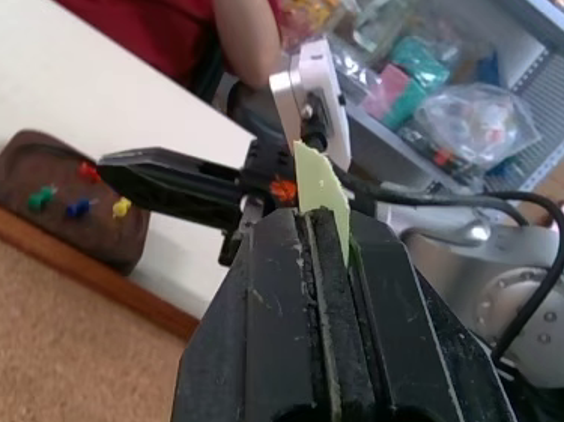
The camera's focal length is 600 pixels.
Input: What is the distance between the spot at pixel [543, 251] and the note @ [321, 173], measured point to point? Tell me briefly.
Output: approx 21.8 cm
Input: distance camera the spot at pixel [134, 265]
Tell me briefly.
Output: The depth is 30.8 cm.
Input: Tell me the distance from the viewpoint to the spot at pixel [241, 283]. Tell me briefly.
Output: Somewhere near 7.3 cm.
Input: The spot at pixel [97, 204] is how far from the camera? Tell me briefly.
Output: Its depth is about 32.7 cm.
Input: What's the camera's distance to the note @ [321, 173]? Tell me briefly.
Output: The note @ [321, 173] sits about 9.7 cm away.
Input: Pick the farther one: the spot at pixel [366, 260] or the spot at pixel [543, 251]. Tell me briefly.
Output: The spot at pixel [543, 251], by depth.
